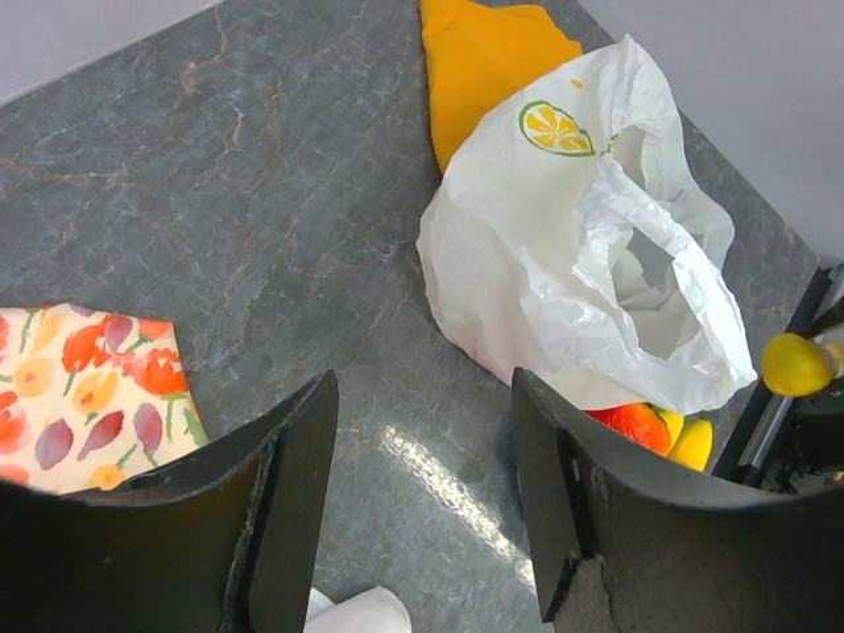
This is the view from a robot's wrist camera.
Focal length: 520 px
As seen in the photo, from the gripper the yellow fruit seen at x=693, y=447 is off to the right.
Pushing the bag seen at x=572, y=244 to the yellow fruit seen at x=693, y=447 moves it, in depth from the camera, farther
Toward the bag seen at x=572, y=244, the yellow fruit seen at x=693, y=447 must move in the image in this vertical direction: up.
